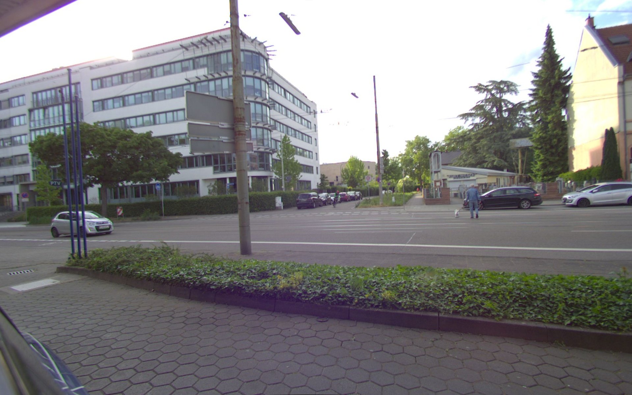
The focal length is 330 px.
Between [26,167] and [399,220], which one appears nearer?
[399,220]

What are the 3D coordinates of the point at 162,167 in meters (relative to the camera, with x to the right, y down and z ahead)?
(-13.63, -2.56, 30.20)

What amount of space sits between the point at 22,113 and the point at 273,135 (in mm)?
40813

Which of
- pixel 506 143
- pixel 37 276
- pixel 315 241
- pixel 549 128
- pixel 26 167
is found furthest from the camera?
pixel 506 143

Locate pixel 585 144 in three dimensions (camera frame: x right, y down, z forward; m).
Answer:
(27.56, -5.03, 32.95)

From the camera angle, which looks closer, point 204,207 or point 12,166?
point 204,207

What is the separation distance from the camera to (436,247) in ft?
31.6

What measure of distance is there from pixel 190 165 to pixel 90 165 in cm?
1708

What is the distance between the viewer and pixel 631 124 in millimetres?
26108

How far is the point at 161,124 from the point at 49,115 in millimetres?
21123

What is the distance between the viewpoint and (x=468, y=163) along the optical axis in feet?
231

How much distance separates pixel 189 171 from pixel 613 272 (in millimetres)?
43142

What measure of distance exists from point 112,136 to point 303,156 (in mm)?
38426

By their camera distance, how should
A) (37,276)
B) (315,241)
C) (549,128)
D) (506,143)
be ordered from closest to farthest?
(37,276)
(315,241)
(549,128)
(506,143)

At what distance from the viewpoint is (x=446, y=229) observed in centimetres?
1288

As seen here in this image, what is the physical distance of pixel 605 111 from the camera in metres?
28.7

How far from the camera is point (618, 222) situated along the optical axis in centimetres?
1212

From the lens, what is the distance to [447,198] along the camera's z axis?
2813 cm

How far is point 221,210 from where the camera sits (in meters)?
32.3

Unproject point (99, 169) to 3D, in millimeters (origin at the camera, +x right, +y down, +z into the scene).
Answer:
(-19252, -2359, 29921)

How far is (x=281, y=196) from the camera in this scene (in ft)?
115

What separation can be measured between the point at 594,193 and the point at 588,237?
592 inches
